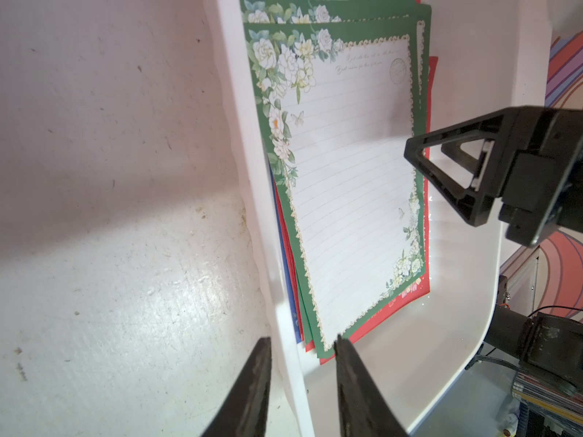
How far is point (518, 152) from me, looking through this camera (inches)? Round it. 5in
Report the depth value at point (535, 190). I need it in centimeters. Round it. 13cm
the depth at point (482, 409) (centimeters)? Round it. 51cm
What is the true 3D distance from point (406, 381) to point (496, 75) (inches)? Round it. 11in
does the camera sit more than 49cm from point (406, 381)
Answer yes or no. no
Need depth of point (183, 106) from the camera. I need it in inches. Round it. 6in
